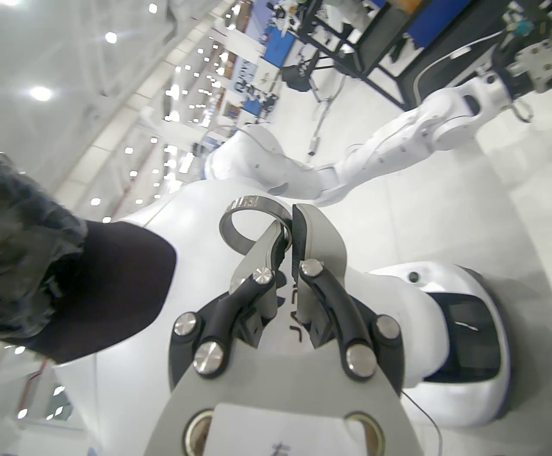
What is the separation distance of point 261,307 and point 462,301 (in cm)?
84.6

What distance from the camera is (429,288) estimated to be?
2.390ft

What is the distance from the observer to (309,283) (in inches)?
3.12

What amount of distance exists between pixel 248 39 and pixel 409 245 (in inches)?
205.87

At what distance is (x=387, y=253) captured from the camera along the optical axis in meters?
1.245

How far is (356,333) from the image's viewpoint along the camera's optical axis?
6.1 centimetres

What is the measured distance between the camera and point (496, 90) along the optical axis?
0.315 metres

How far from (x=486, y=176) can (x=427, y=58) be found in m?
0.676

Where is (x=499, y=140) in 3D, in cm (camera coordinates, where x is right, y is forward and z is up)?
(46.8, 43.5, 16.5)

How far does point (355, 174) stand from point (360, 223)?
112.2cm

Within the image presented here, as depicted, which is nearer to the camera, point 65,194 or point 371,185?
point 371,185

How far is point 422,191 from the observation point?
1192 mm

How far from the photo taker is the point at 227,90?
4.616 meters

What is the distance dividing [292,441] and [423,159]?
1.572 ft

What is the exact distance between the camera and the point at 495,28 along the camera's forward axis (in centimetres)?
75.8

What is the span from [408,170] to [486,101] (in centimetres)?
111.8

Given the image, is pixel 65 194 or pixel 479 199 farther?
pixel 65 194

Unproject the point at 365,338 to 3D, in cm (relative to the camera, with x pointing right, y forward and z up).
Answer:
(2.3, 6.1, -4.0)

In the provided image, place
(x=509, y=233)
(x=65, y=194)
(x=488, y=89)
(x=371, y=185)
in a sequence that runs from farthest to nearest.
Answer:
(x=65, y=194) > (x=371, y=185) > (x=509, y=233) > (x=488, y=89)

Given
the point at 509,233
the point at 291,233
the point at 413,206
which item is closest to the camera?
the point at 291,233

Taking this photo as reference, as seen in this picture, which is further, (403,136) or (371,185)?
(371,185)

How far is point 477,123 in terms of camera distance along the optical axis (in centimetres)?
33.7

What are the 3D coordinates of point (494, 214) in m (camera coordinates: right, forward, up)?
(0.905, 0.861, -0.005)
